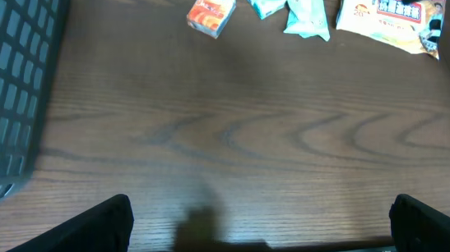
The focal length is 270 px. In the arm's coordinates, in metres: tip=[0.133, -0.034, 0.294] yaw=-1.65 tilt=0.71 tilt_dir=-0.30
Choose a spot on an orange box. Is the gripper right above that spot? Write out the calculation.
Orange box: at (215, 4)
Going straight down, the gripper lands at: (217, 187)
Gap right in the image ≈ -0.017 m
Gap up in the image ≈ 0.279 m
Image right, in the arm's axes = (cos(yaw), sin(yaw)) = (cos(-1.65), sin(-1.65)) = (-0.079, -0.997)
Image up, in the arm's axes = (-sin(yaw), cos(yaw)) = (0.997, -0.079)
Move = gap right · image right + gap up · image up = -0.017 · (-0.079, -0.997) + 0.279 · (0.997, -0.079) = (0.280, -0.005) m
Target = tip + move = (0.133, -0.034) + (0.280, -0.005) = (0.413, -0.039) m
Length of the move = √(0.280² + (-0.005)²) = 0.280 m
Lined up (within 0.02 m)? 0.280 ≥ 0.02, so no
